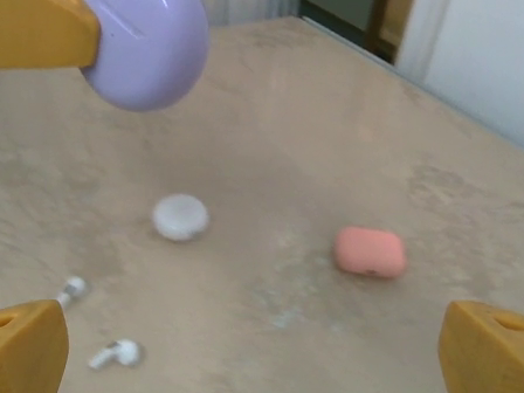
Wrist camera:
If only the right half of the picture were blacked out, would the round white case near [180, 216] be mostly blacked out too?
Answer:
No.
If this photo were printed and then turned round through a full circle, which side would the white earbuds near [71, 287] be on, right or left?
Answer:
Left.
Suppose the image is mirrored so that its left and right trade places. Is the round white case near [180, 216] then on the left or right side?
Answer:
Right.
